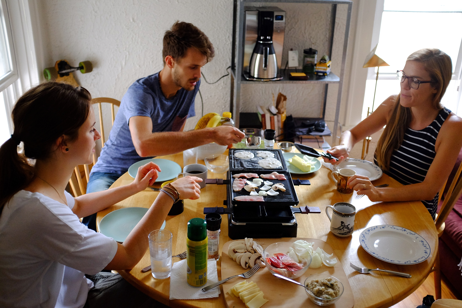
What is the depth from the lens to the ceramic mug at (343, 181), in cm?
150.6
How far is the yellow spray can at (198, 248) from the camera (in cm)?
95.6
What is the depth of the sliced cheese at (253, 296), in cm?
91.9
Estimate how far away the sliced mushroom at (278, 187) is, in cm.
129.4
